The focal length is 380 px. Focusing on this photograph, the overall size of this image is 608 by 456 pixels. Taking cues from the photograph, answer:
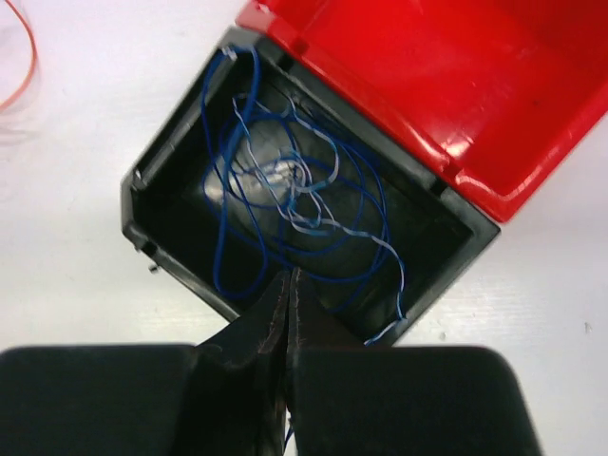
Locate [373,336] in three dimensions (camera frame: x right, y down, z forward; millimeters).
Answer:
(34, 53, 187)

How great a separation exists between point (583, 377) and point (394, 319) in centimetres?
16.6

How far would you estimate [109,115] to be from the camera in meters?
0.27

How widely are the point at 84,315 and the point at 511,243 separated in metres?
0.31

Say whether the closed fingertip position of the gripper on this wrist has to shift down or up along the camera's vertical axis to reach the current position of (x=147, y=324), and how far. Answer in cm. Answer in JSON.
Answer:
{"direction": "down", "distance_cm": 5.1}

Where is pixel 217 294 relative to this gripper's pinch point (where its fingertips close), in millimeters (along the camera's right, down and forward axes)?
(-40, 13, 40)

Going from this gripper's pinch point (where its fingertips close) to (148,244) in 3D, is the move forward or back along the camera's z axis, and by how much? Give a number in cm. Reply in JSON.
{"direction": "forward", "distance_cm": 4.1}

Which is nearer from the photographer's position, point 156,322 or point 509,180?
point 509,180

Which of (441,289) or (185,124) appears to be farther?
(185,124)

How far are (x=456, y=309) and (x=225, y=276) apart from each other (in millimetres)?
155

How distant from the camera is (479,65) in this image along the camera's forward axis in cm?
23.3

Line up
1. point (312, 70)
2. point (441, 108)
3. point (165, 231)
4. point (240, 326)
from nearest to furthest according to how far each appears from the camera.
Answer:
point (240, 326), point (312, 70), point (165, 231), point (441, 108)

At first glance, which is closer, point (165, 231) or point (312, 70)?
point (312, 70)

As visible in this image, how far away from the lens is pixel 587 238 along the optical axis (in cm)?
23.8

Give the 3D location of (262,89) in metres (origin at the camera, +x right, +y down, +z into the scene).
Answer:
(-0.028, -0.093, 0.246)

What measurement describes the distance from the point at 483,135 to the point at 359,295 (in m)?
0.13

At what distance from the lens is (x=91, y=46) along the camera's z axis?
0.857 ft

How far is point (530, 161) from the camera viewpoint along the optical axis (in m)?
0.17

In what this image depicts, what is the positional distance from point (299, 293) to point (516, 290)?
0.20m

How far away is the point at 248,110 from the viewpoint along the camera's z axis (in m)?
0.24

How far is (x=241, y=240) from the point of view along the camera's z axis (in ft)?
0.85

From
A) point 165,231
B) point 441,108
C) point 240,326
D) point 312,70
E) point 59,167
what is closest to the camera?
point 240,326

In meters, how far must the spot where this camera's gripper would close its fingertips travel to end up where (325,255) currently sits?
0.11

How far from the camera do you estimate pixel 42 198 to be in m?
0.28

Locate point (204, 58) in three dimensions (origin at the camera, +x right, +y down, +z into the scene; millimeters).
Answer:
(-69, -117, 254)

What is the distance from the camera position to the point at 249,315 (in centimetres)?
9.6

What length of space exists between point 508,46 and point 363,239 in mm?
150
